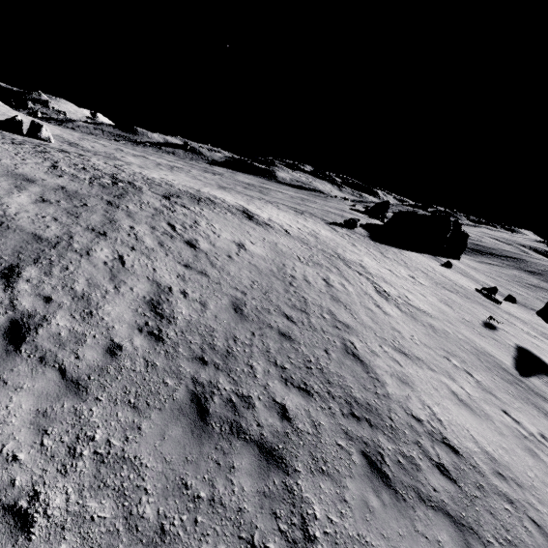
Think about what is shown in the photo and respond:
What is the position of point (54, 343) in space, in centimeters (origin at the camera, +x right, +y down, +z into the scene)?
(-476, 150, 670)

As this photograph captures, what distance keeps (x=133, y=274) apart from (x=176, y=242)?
3911 millimetres

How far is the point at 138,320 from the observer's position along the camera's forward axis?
827cm

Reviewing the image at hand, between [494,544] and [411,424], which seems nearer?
[494,544]

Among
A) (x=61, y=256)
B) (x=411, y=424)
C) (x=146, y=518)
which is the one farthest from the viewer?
(x=61, y=256)

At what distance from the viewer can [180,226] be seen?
15.7 meters

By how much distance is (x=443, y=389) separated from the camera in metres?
11.0

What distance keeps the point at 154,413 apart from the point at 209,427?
3.74ft

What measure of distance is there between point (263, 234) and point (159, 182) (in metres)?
12.6

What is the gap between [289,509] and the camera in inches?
220

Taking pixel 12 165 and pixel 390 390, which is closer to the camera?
pixel 390 390

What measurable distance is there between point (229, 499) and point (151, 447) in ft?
5.38

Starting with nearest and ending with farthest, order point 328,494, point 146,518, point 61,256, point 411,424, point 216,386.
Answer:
point 146,518 → point 328,494 → point 216,386 → point 411,424 → point 61,256

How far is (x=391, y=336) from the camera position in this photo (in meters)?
13.3

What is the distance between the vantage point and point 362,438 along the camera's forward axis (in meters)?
7.55

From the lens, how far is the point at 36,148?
78.3 feet

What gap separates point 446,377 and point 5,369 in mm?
13390

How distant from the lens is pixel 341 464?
6.72 meters

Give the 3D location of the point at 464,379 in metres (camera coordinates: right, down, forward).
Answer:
(7.66, 4.23, 12.74)

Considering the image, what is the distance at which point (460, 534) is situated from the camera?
6343 millimetres

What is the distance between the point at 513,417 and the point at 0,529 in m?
14.4

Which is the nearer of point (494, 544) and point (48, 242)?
point (494, 544)

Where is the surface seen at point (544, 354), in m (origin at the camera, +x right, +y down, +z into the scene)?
(19.36, 5.72, 22.68)
